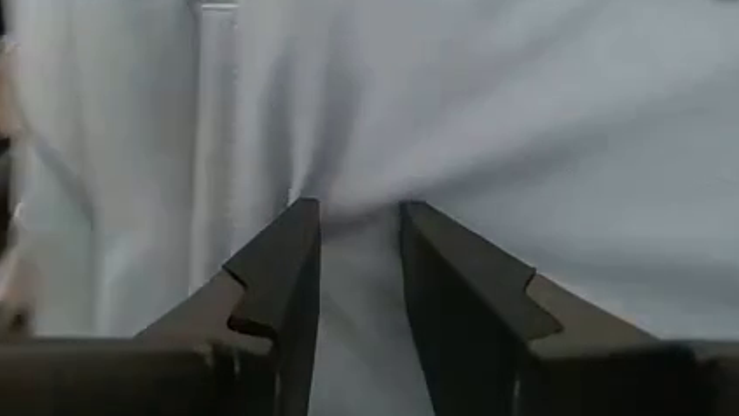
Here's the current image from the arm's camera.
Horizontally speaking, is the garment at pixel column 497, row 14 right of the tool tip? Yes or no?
Yes.
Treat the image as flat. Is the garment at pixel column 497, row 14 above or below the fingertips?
Above.
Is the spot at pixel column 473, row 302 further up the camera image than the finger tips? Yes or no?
No.
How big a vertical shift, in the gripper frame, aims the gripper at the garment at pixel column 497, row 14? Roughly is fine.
Up: 4 centimetres.
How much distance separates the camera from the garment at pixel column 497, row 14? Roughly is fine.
~11 centimetres.
